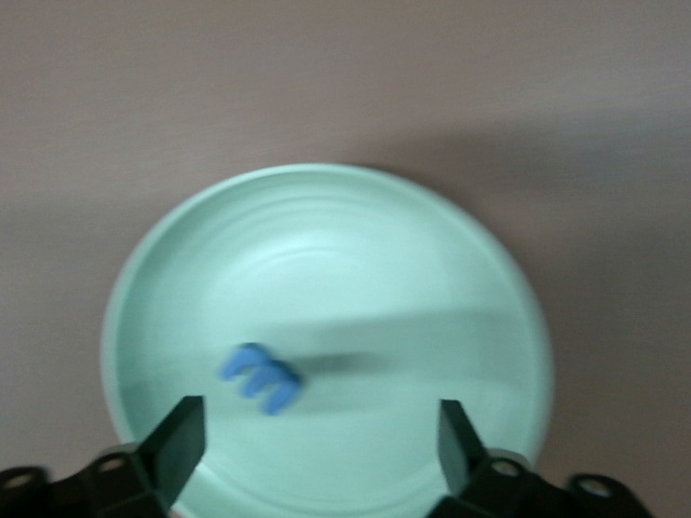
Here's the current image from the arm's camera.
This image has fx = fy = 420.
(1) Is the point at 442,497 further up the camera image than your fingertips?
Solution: no
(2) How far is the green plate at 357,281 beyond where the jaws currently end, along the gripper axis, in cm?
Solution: about 3.7 cm
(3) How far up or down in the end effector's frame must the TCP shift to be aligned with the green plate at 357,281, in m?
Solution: up by 0.051 m
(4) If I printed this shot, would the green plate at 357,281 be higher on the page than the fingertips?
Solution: yes
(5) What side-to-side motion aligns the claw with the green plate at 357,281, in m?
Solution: right by 0.014 m
